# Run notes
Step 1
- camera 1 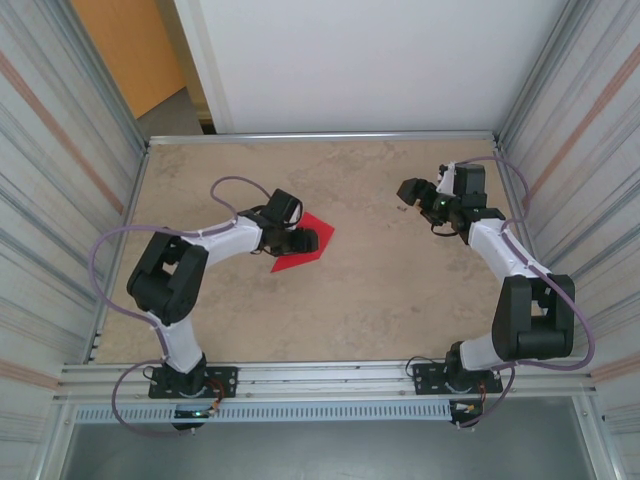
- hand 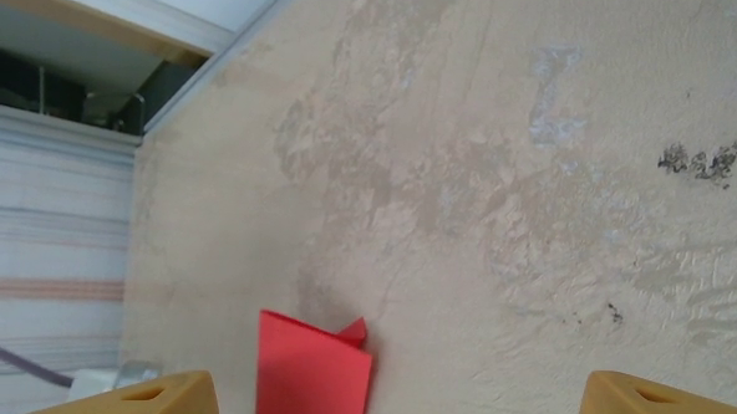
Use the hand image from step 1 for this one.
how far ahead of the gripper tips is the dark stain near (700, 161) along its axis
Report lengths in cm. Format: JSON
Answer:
{"result_cm": 12.5}
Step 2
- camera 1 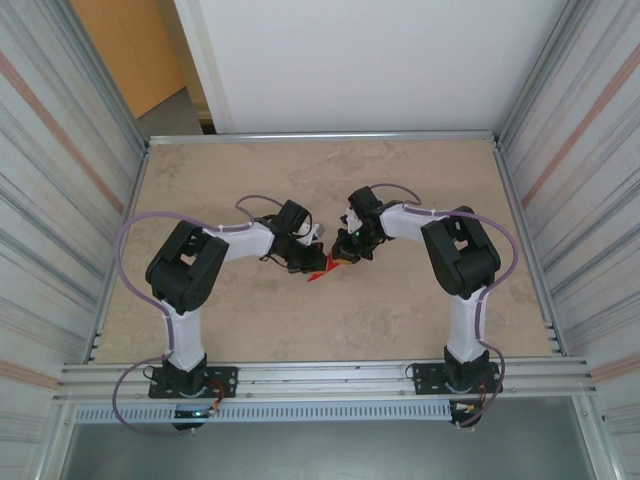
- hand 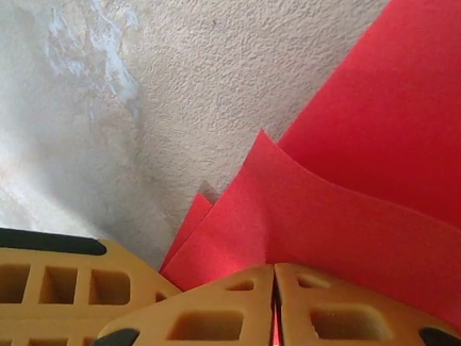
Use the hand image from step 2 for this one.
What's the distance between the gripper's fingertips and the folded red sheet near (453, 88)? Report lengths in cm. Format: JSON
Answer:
{"result_cm": 6.1}
